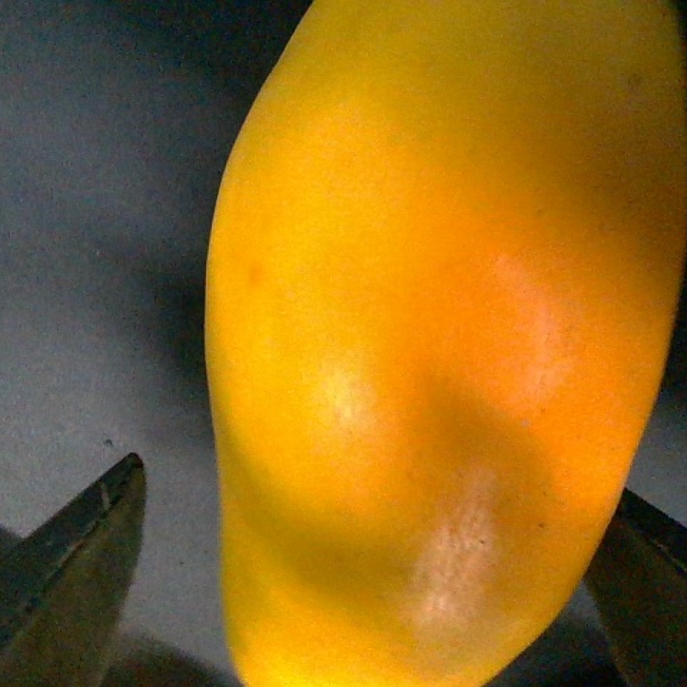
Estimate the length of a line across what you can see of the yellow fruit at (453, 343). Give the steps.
Actual size ≈ 5.6 cm
Edge pixels: (208, 343), (667, 343)
Size in the image = 667 - 208 = 459 px
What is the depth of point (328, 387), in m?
0.064
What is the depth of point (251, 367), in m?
0.068
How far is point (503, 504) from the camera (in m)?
0.065
